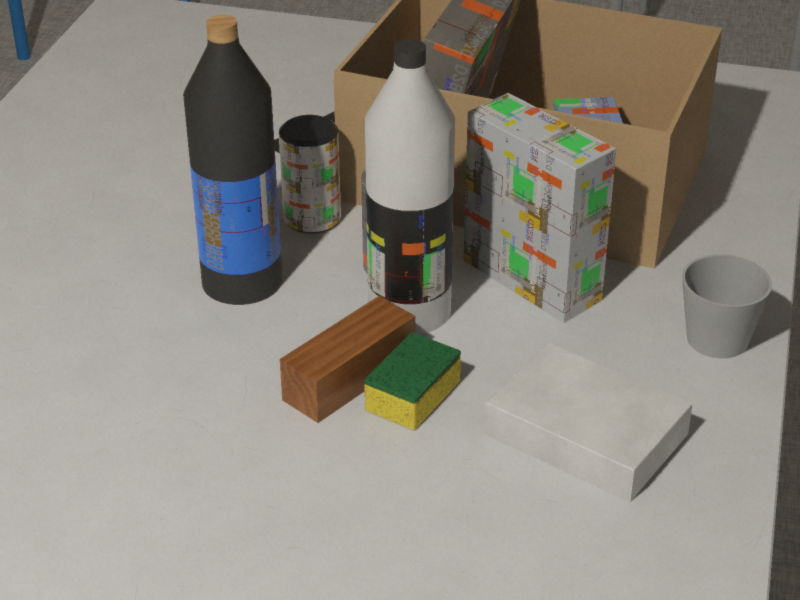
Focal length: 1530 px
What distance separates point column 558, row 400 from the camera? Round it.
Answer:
1.4 m
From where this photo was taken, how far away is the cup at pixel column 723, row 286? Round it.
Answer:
1.6 m
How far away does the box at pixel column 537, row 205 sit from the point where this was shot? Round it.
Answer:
1.6 m
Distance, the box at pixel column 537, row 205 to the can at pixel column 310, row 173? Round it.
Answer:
0.3 m
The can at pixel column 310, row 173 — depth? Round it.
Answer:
1.7 m
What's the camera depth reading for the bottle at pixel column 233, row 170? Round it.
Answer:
1.5 m
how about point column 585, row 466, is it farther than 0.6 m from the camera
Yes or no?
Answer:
yes
